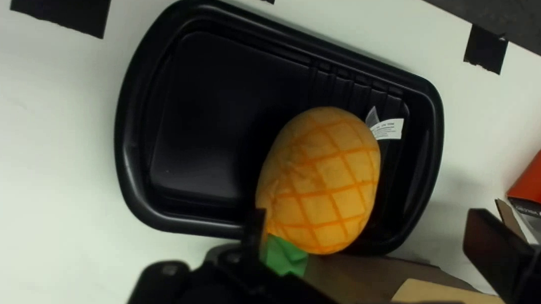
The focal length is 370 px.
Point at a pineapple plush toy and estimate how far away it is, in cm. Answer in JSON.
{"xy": [319, 173], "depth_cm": 22.1}
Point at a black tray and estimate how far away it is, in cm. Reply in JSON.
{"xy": [228, 72], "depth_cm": 26.7}
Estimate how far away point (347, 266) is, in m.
0.281
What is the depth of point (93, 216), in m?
0.256
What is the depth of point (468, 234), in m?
0.156
